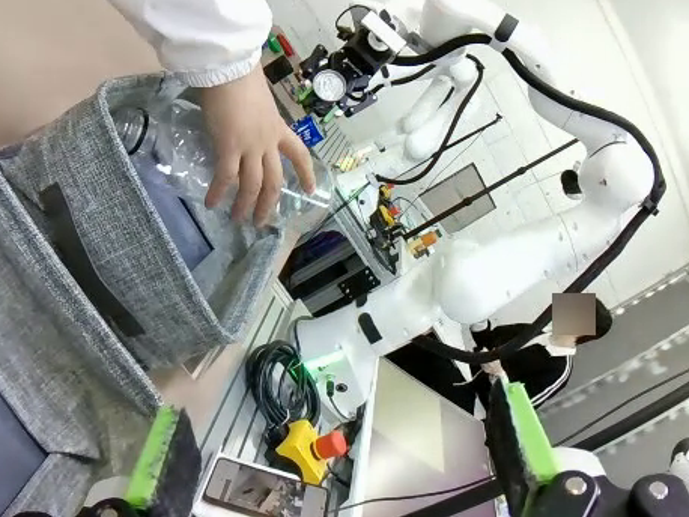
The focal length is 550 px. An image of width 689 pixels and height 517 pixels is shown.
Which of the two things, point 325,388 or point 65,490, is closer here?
point 65,490

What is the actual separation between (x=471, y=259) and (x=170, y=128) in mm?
507

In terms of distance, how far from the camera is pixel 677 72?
254.1cm

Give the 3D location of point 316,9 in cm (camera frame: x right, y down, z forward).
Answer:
(-16.1, -156.5, 318.4)

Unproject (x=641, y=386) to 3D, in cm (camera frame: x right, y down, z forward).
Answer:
(185.9, 79.1, 298.9)

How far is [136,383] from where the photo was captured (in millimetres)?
313

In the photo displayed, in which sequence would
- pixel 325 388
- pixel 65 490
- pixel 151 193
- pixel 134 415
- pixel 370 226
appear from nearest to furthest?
pixel 65 490
pixel 134 415
pixel 151 193
pixel 325 388
pixel 370 226

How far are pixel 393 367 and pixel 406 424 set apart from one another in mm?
195

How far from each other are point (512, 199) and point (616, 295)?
44.16 inches

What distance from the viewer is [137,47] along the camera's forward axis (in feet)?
2.338

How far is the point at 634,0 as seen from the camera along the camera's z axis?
2.541 metres

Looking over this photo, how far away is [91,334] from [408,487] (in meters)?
0.791

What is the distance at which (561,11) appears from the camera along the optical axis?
9.773 feet

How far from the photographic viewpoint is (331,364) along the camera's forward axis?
0.959 m

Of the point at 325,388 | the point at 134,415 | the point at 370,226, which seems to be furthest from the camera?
the point at 370,226

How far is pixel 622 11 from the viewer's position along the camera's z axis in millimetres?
2786

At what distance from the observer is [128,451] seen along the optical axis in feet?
1.060

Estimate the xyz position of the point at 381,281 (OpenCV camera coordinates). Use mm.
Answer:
(139, 87, 2037)

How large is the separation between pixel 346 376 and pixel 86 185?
0.709 meters

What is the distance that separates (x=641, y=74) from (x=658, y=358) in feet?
5.990

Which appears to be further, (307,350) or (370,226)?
(370,226)

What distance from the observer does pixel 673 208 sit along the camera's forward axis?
337.8 cm

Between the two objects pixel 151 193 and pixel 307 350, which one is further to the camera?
pixel 307 350
